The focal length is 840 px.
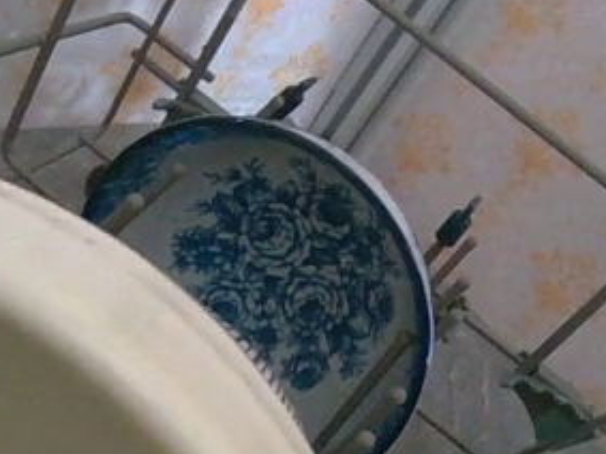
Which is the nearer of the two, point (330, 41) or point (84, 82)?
point (84, 82)

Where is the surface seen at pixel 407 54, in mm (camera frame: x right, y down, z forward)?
(73, -120, 592)

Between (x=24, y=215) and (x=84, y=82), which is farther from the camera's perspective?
(x=84, y=82)

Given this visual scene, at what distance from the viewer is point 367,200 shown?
0.251m

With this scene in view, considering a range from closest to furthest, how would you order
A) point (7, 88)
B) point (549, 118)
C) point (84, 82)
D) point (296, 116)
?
point (7, 88)
point (84, 82)
point (549, 118)
point (296, 116)

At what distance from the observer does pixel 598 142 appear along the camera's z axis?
1.779ft

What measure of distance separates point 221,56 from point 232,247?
26.0cm

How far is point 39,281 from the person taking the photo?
0.237 ft

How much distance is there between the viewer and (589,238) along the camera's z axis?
55.4 cm

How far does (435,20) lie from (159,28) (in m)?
0.212

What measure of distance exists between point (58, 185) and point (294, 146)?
0.199 metres

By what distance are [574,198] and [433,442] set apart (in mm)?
222

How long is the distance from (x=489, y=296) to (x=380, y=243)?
363mm

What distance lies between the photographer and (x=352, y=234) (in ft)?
0.852

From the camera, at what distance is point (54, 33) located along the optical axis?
400 millimetres

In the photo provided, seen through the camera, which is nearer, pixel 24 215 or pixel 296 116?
pixel 24 215

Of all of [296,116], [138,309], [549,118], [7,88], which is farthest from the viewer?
[296,116]

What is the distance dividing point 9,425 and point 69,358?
4.7 cm

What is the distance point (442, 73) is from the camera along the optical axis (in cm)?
60.0

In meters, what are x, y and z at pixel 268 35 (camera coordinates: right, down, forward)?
(-0.021, -0.118, 0.520)

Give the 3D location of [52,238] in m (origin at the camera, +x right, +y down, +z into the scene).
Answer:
(-0.025, 0.001, 0.083)

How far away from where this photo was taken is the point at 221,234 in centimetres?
26.7

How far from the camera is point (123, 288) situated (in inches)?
3.28
